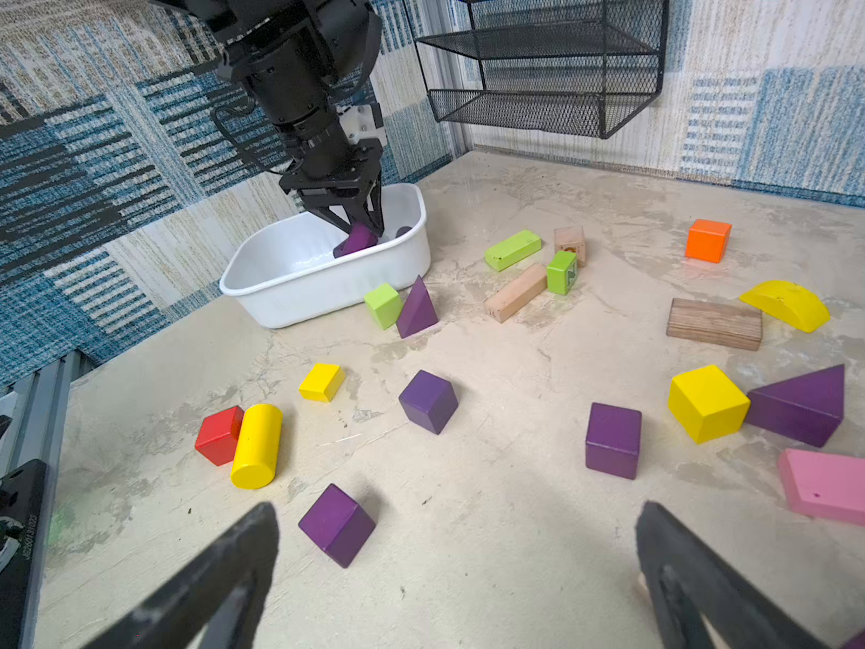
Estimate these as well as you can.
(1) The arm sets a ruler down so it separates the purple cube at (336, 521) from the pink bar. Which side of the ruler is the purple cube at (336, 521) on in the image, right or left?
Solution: left
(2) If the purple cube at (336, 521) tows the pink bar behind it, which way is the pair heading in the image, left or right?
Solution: left
